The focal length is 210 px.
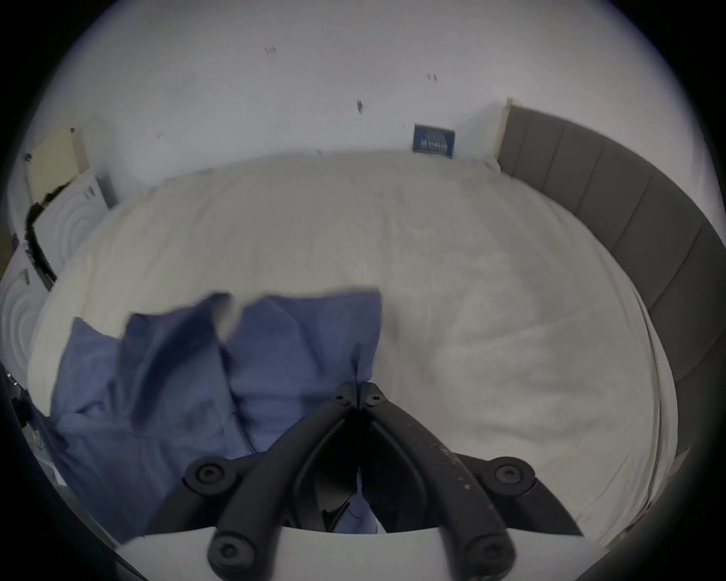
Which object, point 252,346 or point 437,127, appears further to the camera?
point 437,127

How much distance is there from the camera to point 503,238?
33.1 cm

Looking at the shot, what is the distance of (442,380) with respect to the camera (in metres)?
0.19

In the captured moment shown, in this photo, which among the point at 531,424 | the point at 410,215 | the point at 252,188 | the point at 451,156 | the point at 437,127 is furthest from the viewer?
the point at 451,156

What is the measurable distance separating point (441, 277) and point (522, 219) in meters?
0.32

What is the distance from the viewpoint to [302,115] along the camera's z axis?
63.5cm

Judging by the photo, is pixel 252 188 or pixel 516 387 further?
pixel 252 188

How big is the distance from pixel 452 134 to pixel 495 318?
0.87 m

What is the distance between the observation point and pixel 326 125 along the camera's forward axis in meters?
0.68

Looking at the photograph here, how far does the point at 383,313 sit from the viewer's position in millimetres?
234

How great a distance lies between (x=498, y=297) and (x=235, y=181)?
0.69 m

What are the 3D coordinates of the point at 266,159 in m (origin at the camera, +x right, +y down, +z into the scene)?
(-0.359, -0.491, 0.649)

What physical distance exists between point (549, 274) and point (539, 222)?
19.5 centimetres

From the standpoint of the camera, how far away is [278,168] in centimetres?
55.5

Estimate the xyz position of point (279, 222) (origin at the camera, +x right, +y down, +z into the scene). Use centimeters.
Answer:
(-14.6, -12.0, 34.4)

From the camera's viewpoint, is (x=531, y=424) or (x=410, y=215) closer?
(x=531, y=424)

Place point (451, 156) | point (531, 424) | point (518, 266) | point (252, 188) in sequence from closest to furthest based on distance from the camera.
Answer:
point (531, 424) → point (518, 266) → point (252, 188) → point (451, 156)

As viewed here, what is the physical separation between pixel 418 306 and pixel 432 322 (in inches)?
0.97

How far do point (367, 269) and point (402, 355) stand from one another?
0.393 feet

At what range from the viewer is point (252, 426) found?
5.77 inches

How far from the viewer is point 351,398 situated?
0.293 ft

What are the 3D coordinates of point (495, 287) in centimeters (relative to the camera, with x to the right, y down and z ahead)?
(18.1, -0.5, 25.9)

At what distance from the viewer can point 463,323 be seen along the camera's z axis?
0.743 feet
